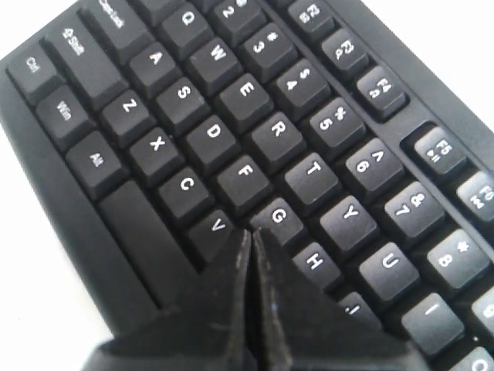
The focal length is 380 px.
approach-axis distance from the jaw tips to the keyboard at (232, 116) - 36 mm.
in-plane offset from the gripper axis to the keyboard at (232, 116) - Left by 6 mm; up by 43 mm.
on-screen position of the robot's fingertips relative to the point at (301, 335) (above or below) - Above.
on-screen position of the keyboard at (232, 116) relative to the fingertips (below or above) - Above.
